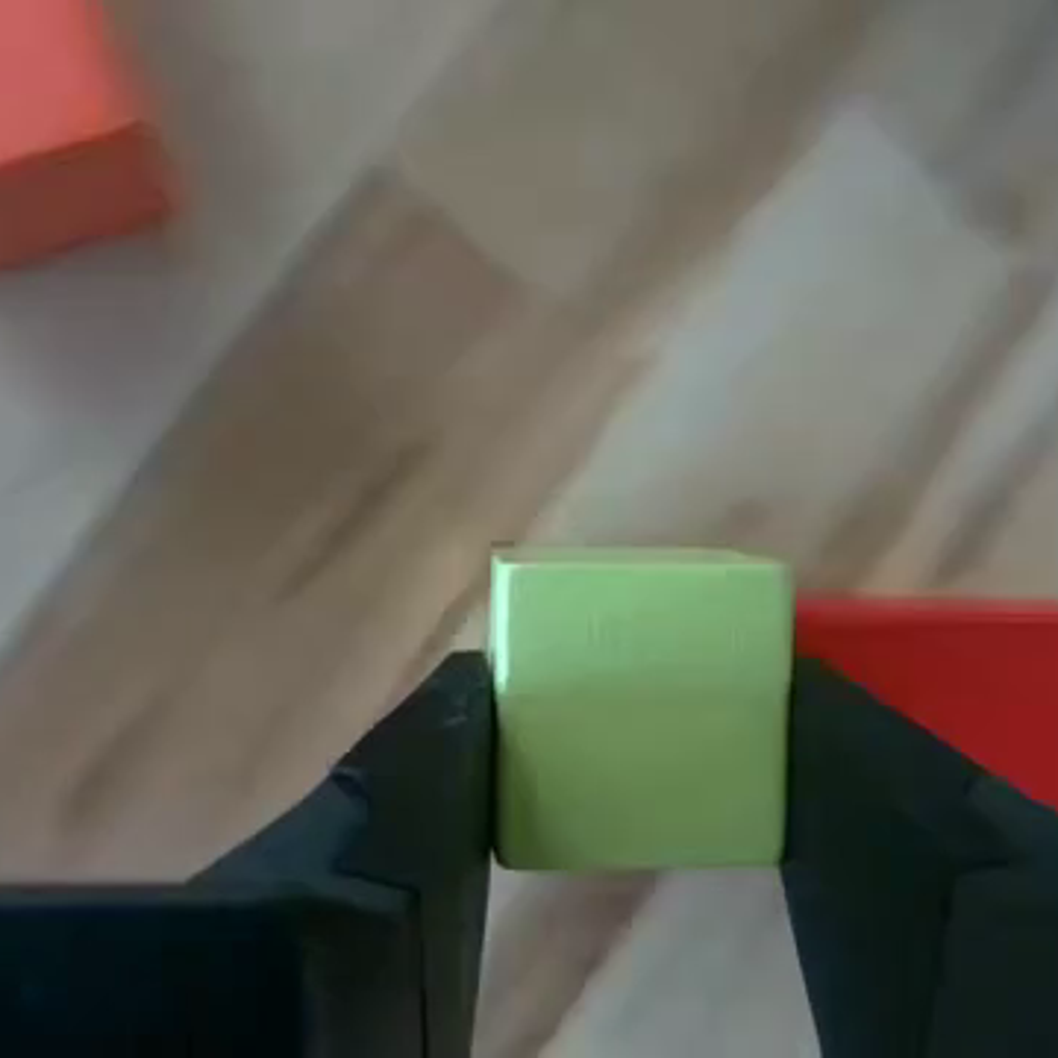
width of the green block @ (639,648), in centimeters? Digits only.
2.8
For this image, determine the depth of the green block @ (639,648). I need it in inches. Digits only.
3.5
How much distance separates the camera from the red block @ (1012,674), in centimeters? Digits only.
12.2
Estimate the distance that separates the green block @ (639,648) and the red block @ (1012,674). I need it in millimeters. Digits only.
61
